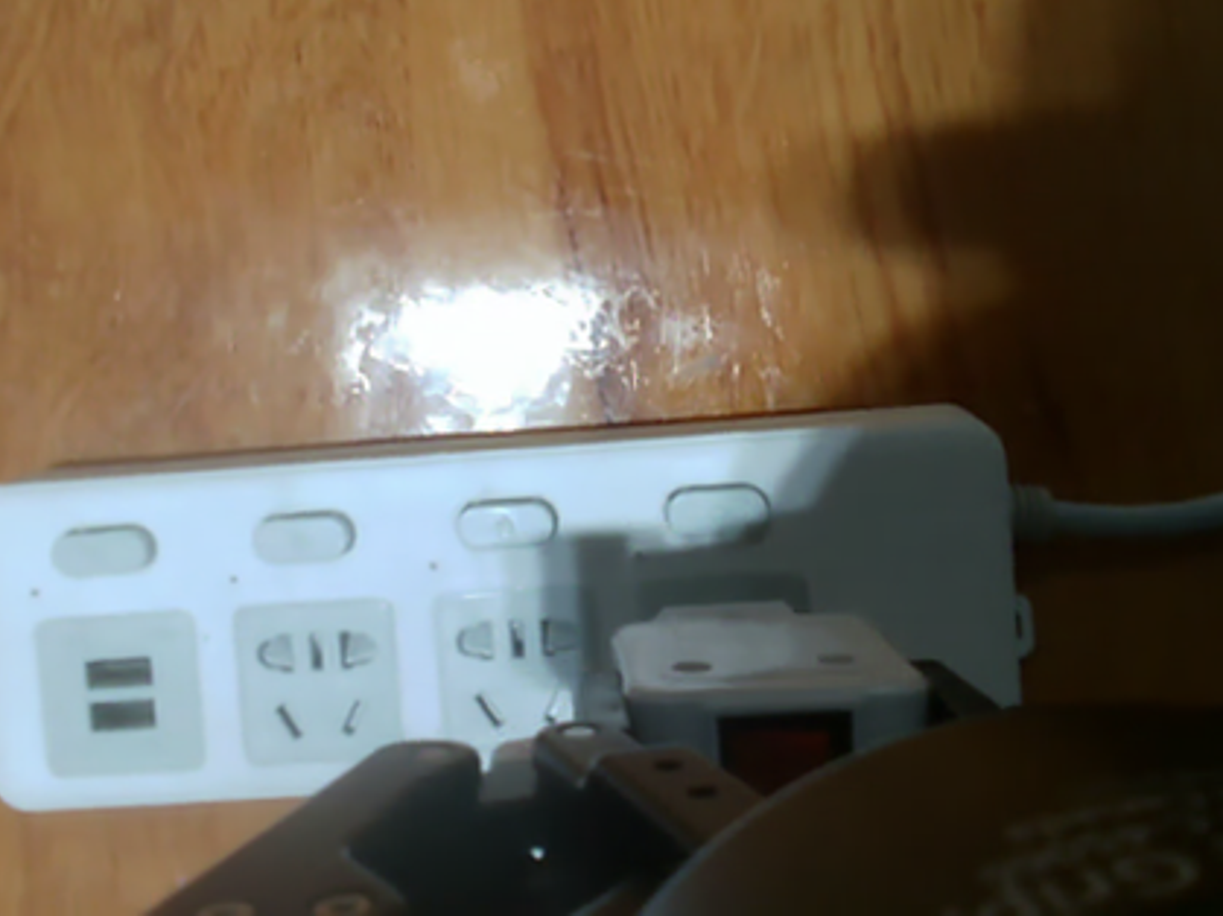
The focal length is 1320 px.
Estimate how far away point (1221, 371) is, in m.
0.28
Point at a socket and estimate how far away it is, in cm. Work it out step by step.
Location: (316, 649)
Opposite edges: (241, 687), (398, 676)
Size in pixels = sqrt((398 - 241)^2 + (687 - 676)^2) = 157 px
True size: about 3.3 cm
Distance = focal length * true size / size in pixels = 1320 * 3.3 / 157 = 27.7 cm
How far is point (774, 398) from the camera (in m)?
0.29
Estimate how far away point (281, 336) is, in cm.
30.2
